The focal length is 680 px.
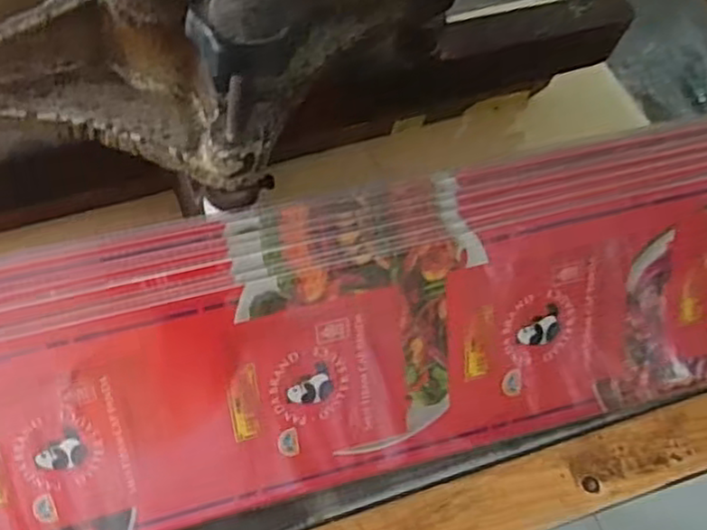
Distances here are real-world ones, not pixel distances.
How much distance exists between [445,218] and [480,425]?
100 mm

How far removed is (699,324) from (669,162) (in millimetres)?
80

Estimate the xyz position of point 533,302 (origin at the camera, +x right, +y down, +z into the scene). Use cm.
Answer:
(7.5, 1.8, 31.9)

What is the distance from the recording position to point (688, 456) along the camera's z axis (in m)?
0.361

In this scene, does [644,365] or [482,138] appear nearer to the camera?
[644,365]

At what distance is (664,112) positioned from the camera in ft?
1.503

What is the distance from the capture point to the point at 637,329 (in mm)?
346

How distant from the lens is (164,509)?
0.275 meters

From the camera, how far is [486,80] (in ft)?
1.328

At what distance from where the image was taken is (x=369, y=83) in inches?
14.62

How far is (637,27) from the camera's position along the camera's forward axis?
19.93 inches

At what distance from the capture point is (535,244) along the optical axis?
0.309 meters

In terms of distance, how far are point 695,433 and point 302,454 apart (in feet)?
0.661

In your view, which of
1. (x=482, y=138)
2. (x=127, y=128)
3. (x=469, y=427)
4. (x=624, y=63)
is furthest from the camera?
(x=624, y=63)

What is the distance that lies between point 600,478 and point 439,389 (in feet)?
0.317

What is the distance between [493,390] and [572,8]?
21.1 cm

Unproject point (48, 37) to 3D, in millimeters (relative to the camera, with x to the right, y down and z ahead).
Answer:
(-117, -87, 257)

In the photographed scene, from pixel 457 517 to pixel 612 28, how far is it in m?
0.265

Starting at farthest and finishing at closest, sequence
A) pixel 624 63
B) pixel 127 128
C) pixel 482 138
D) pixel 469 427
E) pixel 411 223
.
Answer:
pixel 624 63 → pixel 482 138 → pixel 469 427 → pixel 411 223 → pixel 127 128

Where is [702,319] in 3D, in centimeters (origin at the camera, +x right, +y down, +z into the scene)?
(15.8, 2.9, 35.9)

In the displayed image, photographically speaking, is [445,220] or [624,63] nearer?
[445,220]

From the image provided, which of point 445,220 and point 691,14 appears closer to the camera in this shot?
point 445,220

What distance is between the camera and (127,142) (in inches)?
10.40
